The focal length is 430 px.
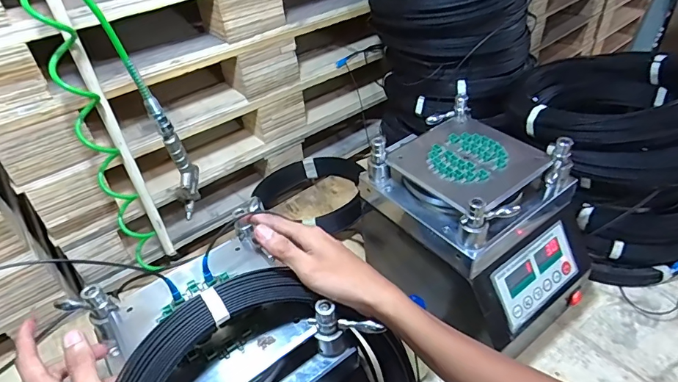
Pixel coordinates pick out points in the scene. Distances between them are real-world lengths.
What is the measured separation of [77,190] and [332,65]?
23.80 inches

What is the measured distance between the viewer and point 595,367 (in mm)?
648

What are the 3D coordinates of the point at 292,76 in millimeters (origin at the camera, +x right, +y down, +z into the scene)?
(-105, -258, 982)

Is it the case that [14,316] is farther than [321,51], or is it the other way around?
[321,51]

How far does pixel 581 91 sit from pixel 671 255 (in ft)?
1.220

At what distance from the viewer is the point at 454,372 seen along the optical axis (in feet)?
1.253

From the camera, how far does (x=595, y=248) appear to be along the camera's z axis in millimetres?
752

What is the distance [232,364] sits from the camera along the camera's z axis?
409 millimetres

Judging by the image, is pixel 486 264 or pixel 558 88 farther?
pixel 558 88

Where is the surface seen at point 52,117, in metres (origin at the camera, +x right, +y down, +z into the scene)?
(-0.477, -0.122, 0.724)

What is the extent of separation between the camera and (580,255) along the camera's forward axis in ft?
2.164

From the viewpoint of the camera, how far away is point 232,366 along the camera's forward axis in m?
0.408

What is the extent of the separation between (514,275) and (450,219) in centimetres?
12.0

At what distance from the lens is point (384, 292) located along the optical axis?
1.322 feet

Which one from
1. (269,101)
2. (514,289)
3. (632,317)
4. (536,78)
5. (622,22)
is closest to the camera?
(514,289)

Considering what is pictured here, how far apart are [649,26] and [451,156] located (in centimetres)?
132.4

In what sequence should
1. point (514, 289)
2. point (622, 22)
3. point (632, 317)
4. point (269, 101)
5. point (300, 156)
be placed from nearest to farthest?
point (514, 289)
point (632, 317)
point (269, 101)
point (300, 156)
point (622, 22)

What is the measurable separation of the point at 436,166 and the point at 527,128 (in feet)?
0.746

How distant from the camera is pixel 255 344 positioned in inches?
16.50

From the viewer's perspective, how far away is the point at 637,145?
25.06 inches

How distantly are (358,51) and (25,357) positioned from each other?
0.922 m

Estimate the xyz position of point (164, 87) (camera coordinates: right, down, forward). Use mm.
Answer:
(-394, -235, 983)
